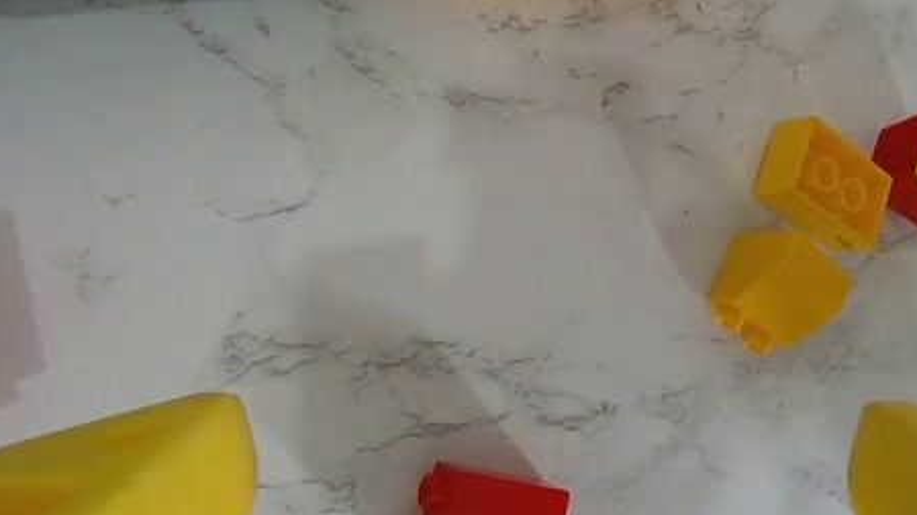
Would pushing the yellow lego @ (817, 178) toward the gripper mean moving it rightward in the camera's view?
no
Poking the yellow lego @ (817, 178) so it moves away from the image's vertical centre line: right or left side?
left
